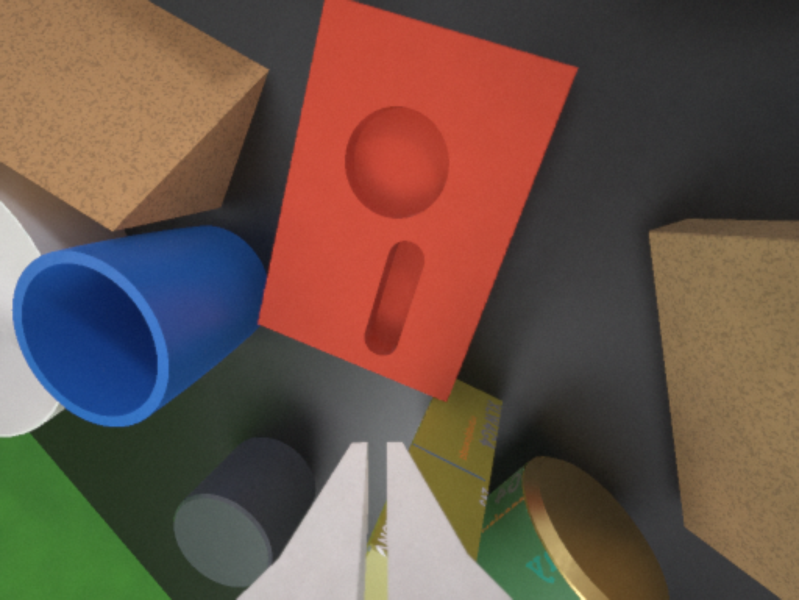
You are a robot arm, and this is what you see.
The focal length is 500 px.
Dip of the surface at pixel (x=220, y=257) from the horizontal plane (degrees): 86 degrees
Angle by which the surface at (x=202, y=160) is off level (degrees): 90 degrees
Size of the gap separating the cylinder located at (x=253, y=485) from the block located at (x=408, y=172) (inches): 3 in
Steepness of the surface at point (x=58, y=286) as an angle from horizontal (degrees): 89 degrees
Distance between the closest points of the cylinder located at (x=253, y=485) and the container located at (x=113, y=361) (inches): 2 in
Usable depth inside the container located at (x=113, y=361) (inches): 3 in
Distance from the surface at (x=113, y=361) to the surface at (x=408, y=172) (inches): 6 in
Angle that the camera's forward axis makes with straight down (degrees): 24 degrees
